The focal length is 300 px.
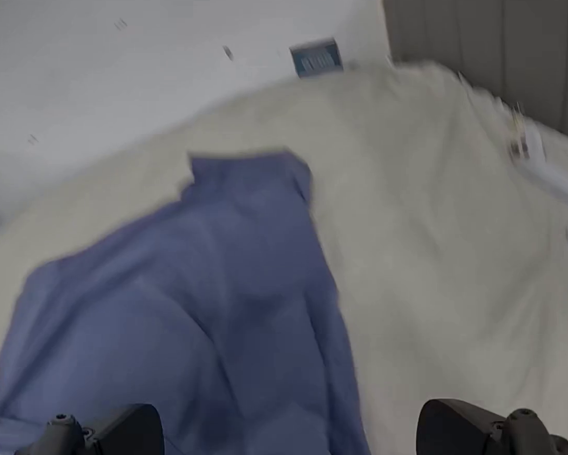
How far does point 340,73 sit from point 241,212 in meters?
0.74

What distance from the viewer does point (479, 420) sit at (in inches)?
2.30

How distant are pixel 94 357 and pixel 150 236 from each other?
20.4 cm

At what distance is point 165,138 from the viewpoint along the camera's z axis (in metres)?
0.91

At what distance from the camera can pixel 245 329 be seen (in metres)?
0.28

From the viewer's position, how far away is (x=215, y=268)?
0.35 meters

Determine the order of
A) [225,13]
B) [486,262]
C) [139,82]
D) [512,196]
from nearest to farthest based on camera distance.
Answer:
[486,262] → [512,196] → [225,13] → [139,82]

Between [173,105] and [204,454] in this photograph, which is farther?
[173,105]

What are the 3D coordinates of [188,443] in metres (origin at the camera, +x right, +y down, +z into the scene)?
(-0.089, 0.190, 0.207)

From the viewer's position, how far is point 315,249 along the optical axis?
0.33 meters

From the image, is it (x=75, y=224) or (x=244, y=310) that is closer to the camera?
(x=244, y=310)

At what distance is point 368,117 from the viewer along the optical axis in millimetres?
548

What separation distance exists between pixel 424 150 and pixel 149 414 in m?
0.46

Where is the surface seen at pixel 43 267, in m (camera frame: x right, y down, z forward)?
(-0.528, 0.066, 0.503)

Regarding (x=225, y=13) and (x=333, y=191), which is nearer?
(x=333, y=191)

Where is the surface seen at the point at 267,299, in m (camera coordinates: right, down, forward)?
(-0.018, 0.075, 0.303)

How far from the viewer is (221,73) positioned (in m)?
1.04

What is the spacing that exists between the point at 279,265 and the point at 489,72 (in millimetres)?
572

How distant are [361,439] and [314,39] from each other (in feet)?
3.95

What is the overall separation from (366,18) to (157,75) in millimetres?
827

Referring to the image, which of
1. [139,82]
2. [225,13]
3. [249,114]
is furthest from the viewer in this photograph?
[139,82]

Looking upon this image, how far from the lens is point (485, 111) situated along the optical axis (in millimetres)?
436

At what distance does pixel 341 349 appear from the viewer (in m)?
0.24
